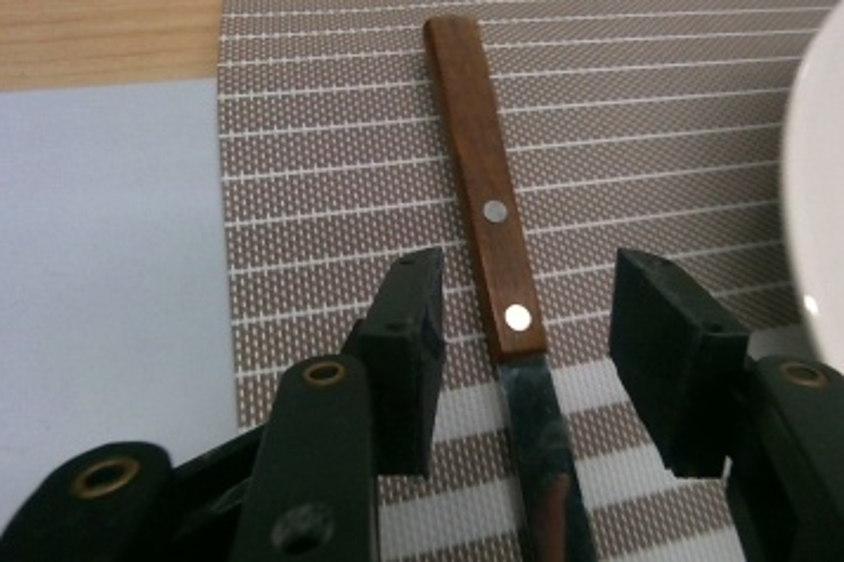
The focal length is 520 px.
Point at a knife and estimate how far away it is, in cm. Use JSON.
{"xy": [476, 119], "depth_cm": 14.0}
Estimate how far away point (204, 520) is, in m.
0.062
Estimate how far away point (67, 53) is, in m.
0.154
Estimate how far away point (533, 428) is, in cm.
12.2
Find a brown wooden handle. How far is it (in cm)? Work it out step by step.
Location: (457, 64)
Endpoints: (458, 191), (509, 181)
Size in the image = √((509 − 458)² + (191 − 181)²) = 52 px
Real size ≈ 1.4 cm
Distance from the camera = focal length × real size / size in the image = 520 × 1.4 / 52 = 14.0 cm
